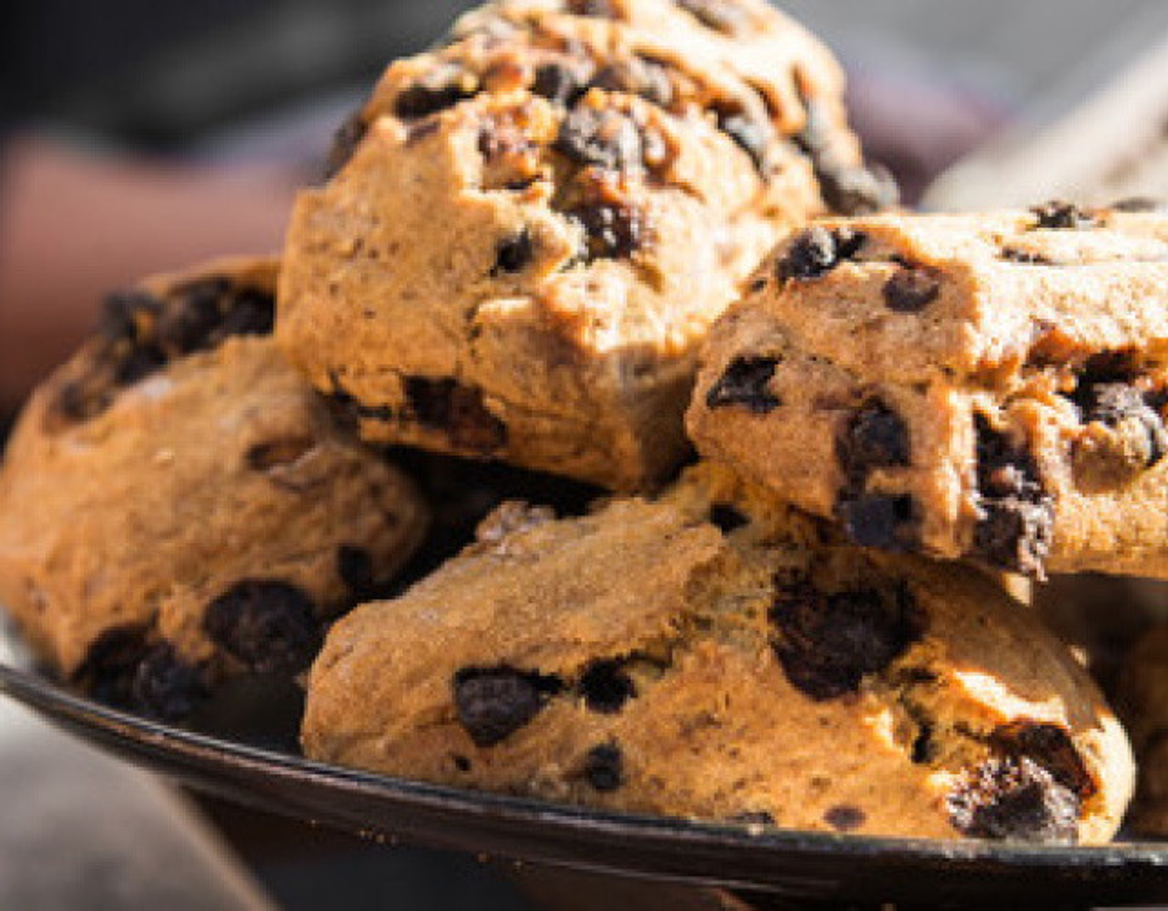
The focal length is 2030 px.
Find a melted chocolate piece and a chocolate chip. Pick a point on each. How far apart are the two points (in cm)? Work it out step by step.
Melted chocolate piece: pixel (840, 636), depth ≈ 20.2 cm
Chocolate chip: pixel (1010, 503), depth ≈ 18.8 cm
Gap across the image ≈ 1.9 cm
Depth gap = 20.2 - 18.8 = 1.4 cm
Straight-line distance = √(gap across the image² + depth gap²) = √(1.9² + 1.4²) = 2.4 cm
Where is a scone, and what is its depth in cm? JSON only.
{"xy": [726, 680], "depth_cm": 20.1}
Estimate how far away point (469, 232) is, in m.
0.227
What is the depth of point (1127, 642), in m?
0.236
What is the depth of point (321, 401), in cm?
24.4
